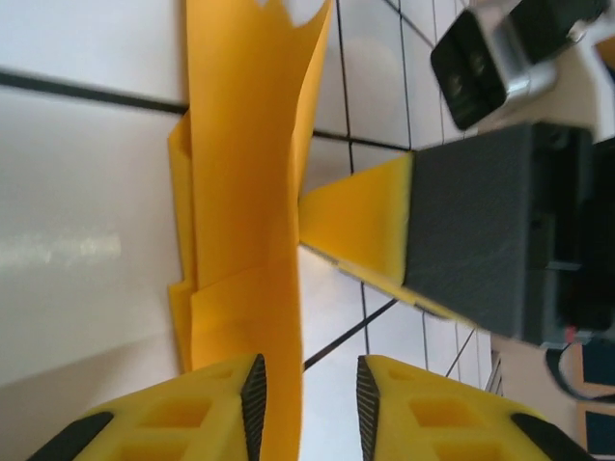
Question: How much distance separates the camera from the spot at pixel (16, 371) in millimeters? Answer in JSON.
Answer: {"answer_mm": 77}

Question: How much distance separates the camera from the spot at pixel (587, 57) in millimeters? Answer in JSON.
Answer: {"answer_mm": 133}

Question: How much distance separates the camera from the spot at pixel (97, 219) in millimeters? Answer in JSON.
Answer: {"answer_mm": 92}

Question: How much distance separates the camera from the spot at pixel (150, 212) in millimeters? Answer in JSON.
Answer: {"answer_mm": 104}

